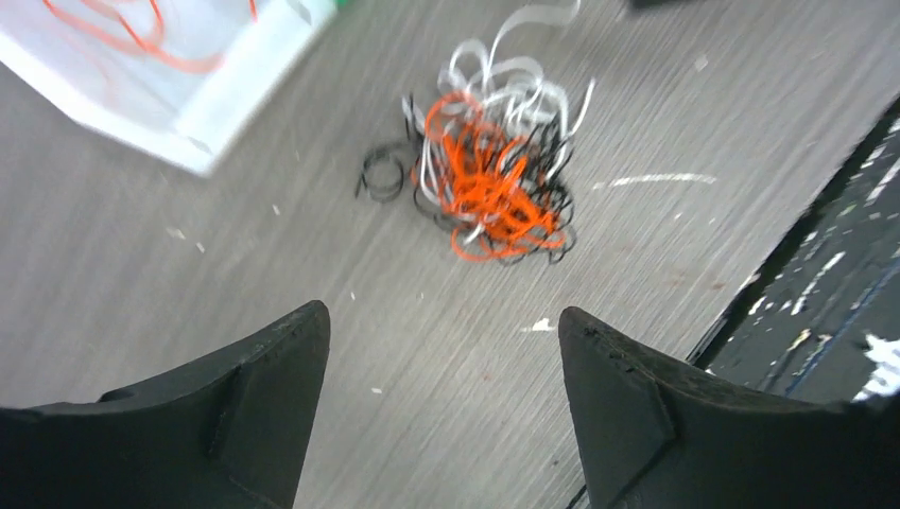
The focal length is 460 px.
whats the distance to the white bin near column 85, row 71 from the gripper fingers
Give it in centimetres. No need to be exact.
Estimated at 22 cm.
